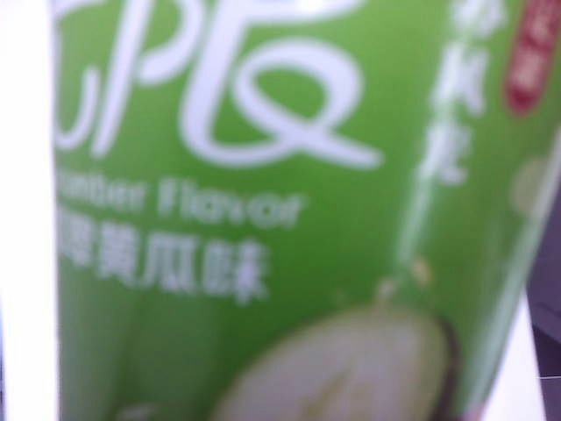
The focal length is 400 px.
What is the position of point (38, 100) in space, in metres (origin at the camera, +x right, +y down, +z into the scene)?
(-0.230, -0.102, 0.368)

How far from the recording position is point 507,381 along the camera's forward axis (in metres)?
0.30

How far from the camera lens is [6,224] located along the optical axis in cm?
36.5

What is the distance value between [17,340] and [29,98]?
0.22 metres

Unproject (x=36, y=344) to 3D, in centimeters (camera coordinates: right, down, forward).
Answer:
(-22.3, 11.8, 35.4)

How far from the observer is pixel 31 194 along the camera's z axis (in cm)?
36.4

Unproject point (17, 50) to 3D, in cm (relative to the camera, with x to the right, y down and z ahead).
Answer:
(-25.3, -15.1, 37.3)

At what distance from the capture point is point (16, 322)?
14.09 inches

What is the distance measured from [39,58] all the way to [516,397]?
498mm

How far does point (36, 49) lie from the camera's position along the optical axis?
37.1 centimetres

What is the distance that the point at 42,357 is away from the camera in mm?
352

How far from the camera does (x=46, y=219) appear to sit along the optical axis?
0.36m

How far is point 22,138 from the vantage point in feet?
1.21

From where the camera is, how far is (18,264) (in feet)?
1.18
